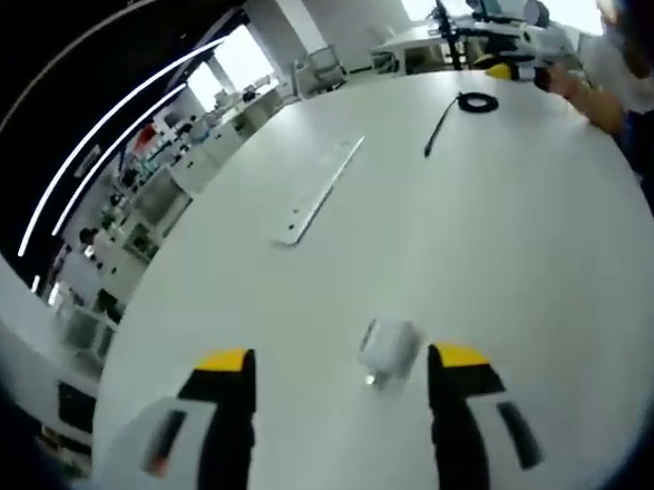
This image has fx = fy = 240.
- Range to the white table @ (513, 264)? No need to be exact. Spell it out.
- Eighteen centimetres
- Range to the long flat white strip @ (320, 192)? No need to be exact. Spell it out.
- Forty centimetres
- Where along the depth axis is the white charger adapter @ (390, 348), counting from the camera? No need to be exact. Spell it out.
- Eighteen centimetres
